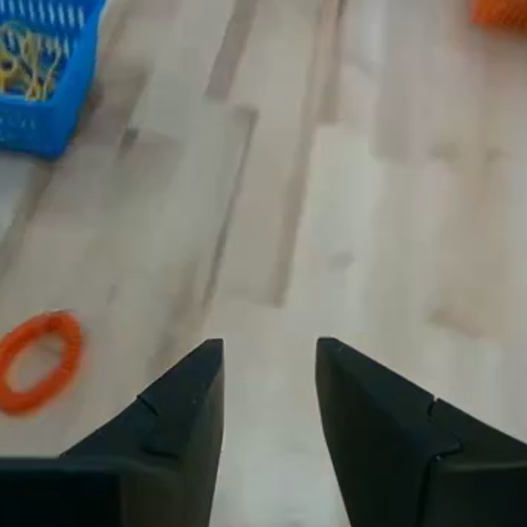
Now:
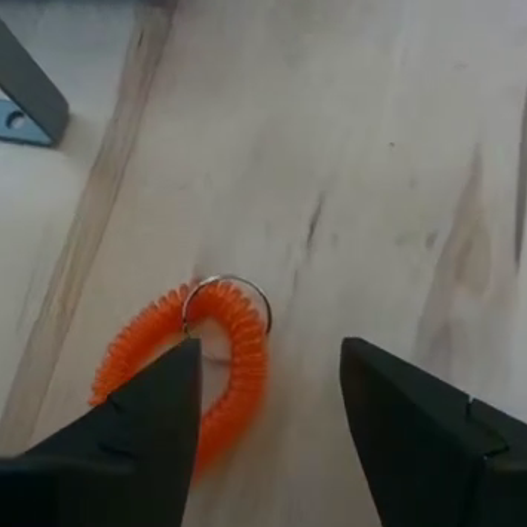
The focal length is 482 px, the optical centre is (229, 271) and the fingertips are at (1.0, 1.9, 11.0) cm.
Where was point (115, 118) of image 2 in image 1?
[12, 225]
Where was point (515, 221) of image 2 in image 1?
[207, 293]
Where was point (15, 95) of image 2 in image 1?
out of view
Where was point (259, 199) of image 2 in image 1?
[86, 274]
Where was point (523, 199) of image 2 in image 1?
[212, 283]
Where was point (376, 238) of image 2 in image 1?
[143, 296]
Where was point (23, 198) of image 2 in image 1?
out of view
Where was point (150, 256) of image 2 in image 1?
[23, 300]
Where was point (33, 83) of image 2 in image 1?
out of view
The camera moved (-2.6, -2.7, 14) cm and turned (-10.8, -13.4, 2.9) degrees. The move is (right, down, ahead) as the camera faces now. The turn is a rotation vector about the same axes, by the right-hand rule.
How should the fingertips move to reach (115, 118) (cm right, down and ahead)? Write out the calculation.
Match in image 1: (12, 225)
Lens distortion: small
Corrected for the turn = (12, 225) rotated by (10.8, 13.4, -2.9) degrees = (128, 145)
Shift in y = 145 − 118 = 27 px
Pixels from centre = 145 − 271 = -126 px
Depth = (focal length × move down − pixels from centre × move ahead) ÷ shift = (482 × (-2.7) − (-126) × 14) ÷ 27 = (-1301.4 − (-1764)) ÷ 27 = 462.6 ÷ 27 = 17.1 cm
Right of the camera = (x − centre x) × depth ÷ focal length = (115 − 229) × 17.1 ÷ 482 = -4.0 cm
Down from the camera = (y − centre y) × depth ÷ focal length = (118 − 271) × 17.1 ÷ 482 = -5.4 cm
Offset = (right, down, depth) − fingertips = (-4.0, -5.4, 17.1) − (1.0, 1.9, 11.0) = (-5.0, -7.3, 6.1) cm
If I closed now, would that point be between the fingertips? no
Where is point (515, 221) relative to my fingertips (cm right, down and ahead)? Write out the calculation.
Match in image 1: (207, 293)
Lens distortion: small
Corrected for the turn = (207, 293) rotated by (10.8, 13.4, -2.9) degrees = (320, 199)
Shift in x = 320 − 515 = -195 px
Pixels from centre = 320 − 229 = 91 px
Depth = (focal length × move right − pixels from centre × move ahead) ÷ shift = (482 × (-2.6) − 91 × 14) ÷ (-195) = (-1253.2 − 1274) ÷ (-195) = -2527.2 ÷ (-195) = 13.0 cm
Right of the camera = (x − centre x) × depth ÷ focal length = (515 − 229) × 13.0 ÷ 482 = 7.7 cm
Down from the camera = (y − centre y) × depth ÷ focal length = (221 − 271) × 13.0 ÷ 482 = -1.3 cm
Offset = (right, down, depth) − fingertips = (7.7, -1.3, 13.0) − (1.0, 1.9, 11.0) = (6.7, -3.2, 2.0) cm
If I closed now, would that point be between the fingertips? no
